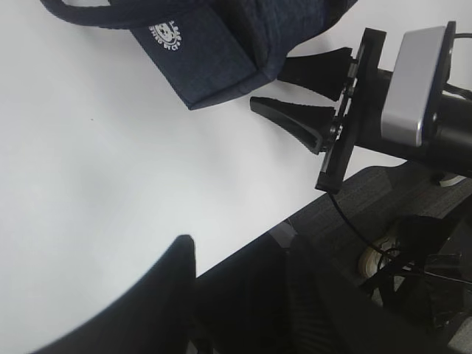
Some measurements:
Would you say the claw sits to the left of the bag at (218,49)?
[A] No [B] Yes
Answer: [A]
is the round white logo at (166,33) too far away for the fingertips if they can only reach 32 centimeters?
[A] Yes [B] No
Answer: [B]
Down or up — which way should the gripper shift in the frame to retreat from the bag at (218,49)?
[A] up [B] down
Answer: [B]
